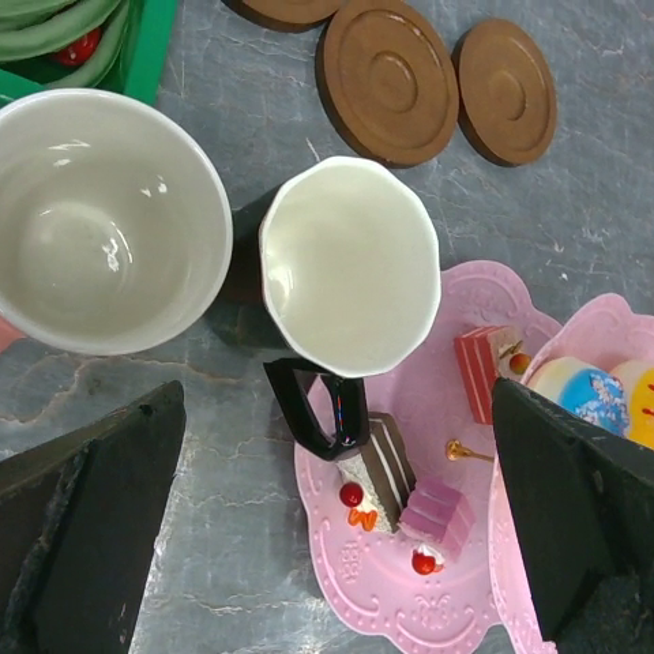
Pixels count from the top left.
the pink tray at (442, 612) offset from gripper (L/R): right 6.8 cm
